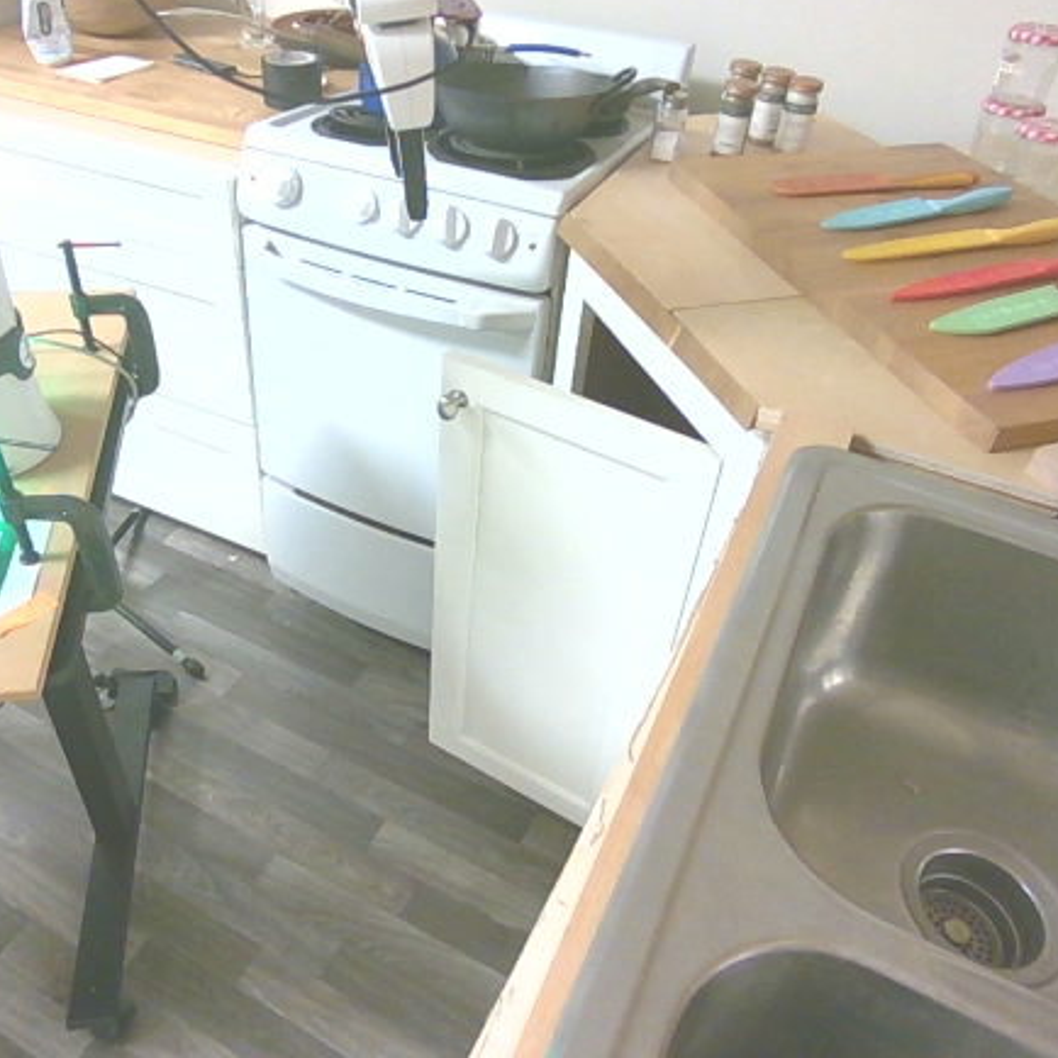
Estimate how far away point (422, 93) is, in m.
0.76
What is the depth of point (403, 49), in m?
0.75
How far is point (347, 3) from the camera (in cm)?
77.4
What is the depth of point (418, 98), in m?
0.77
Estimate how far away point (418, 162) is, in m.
0.84
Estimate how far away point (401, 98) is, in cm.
76.4
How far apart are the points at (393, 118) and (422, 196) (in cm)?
10.5
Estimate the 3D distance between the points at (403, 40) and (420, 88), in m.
0.04
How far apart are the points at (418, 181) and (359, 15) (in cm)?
15.7
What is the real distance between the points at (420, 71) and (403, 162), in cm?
9.7
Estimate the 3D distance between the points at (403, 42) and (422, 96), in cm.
4.2
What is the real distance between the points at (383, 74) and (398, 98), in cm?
2.2
